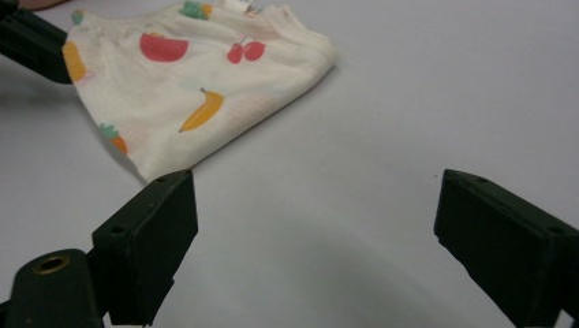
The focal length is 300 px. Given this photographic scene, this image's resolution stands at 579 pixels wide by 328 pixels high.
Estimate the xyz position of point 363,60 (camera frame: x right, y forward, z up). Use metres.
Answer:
(0.054, 0.215, 0.075)

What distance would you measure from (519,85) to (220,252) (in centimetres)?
21.3

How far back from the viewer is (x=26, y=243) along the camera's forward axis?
140 millimetres

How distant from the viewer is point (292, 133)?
176 mm

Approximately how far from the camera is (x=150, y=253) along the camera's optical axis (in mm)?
67

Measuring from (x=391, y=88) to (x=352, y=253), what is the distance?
117 millimetres

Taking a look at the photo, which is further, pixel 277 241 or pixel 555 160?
pixel 555 160

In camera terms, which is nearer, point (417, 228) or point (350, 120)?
point (417, 228)

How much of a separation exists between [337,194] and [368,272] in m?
0.040

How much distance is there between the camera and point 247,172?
0.160 metres

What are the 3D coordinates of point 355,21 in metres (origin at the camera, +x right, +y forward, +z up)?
(0.056, 0.246, 0.119)

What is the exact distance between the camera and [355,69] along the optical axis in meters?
0.209

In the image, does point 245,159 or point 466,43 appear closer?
point 245,159

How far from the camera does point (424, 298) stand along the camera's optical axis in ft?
0.394

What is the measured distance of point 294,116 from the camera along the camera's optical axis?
0.602ft

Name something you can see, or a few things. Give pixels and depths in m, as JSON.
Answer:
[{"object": "cloth", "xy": [185, 75], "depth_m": 0.194}]

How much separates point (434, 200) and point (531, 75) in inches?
5.17

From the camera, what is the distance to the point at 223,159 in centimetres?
16.6
